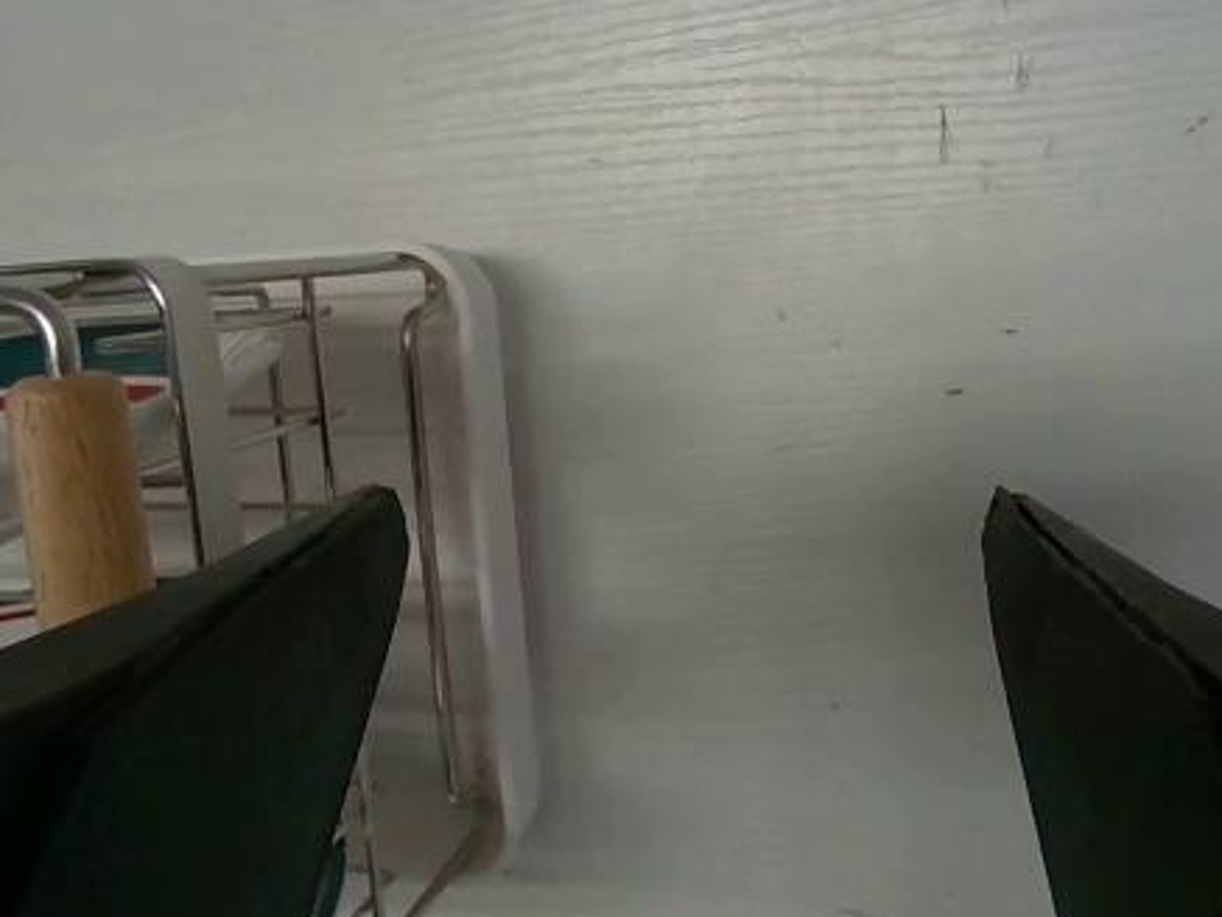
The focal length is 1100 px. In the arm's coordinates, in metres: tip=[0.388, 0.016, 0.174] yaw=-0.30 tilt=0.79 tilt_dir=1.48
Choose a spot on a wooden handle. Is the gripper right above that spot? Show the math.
Wooden handle: at (71, 420)
Where the gripper would land: (833, 390)
Error right in the picture ≈ -0.079 m
Error up in the picture ≈ 0.013 m (as if seen from straight overhead; perspective puts the point's pixel below the landing spot)
Picture right, in the arm's axes = (cos(yaw), sin(yaw)) = (cos(-0.30), sin(-0.30)) = (0.955, -0.296)
Picture up, in the arm's axes = (-sin(yaw), cos(yaw)) = (0.296, 0.955)
Move = error right * picture right + error up * picture up = -0.079 * (0.955, -0.296) + 0.013 * (0.296, 0.955) = (-0.072, 0.036) m
Target = tip + move = (0.388, 0.016) + (-0.072, 0.036) = (0.316, 0.052) m
Length of the move = sqrt((-0.072)^2 + 0.036^2) = 0.080 m
Lined up (within 0.02 m)? 0.080 >= 0.02, so no
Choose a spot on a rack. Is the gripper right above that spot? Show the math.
Rack: at (443, 795)
Where the gripper would land: (833, 390)
Error right in the picture ≈ -0.110 m
Error up in the picture ≈ -0.121 m
Picture right, in the arm's axes = (cos(yaw), sin(yaw)) = (cos(-0.30), sin(-0.30)) = (0.955, -0.296)
Picture up, in the arm's axes = (-sin(yaw), cos(yaw)) = (0.296, 0.955)
Move = error right * picture right + error up * picture up = -0.110 * (0.955, -0.296) + (-0.121) * (0.296, 0.955) = (-0.141, -0.083) m
Target = tip + move = (0.388, 0.016) + (-0.141, -0.083) = (0.247, -0.067) m
Length of the move = sqrt((-0.141)^2 + (-0.083)^2) = 0.164 m
Lined up (within 0.02 m)? 0.164 >= 0.02, so no
